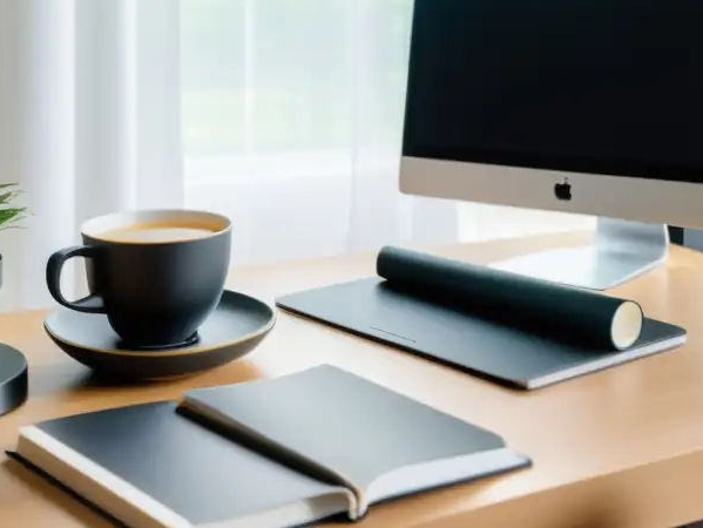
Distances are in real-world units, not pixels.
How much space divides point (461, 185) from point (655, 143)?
10.1 inches

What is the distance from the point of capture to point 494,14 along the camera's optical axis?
1567 millimetres

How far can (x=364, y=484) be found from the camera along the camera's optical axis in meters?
0.87

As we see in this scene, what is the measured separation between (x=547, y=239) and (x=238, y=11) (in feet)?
1.84

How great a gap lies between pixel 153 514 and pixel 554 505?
0.28m

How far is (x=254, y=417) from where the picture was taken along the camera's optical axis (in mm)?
976

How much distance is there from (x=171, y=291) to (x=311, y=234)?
87 cm

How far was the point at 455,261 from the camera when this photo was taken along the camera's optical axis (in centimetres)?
136

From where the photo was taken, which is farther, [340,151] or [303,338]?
[340,151]

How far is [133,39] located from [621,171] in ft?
2.26

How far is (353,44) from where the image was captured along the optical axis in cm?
192

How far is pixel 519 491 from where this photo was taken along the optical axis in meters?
0.91

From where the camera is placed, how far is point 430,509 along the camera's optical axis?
34.9 inches

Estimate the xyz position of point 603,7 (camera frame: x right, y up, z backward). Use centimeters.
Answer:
(29, 30, -149)

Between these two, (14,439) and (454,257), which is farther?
(454,257)

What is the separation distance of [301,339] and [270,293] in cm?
18

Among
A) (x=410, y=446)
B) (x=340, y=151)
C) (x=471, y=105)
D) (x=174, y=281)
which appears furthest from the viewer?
(x=340, y=151)

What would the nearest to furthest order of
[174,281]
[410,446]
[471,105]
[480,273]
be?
[410,446] < [174,281] < [480,273] < [471,105]

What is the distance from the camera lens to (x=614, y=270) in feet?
4.92

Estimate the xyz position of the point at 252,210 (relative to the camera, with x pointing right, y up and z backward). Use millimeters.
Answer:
(-146, 79, -1928)

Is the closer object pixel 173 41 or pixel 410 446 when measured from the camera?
pixel 410 446

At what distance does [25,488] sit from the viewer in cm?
92

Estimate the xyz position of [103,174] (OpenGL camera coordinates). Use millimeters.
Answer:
(-334, 121, -1764)
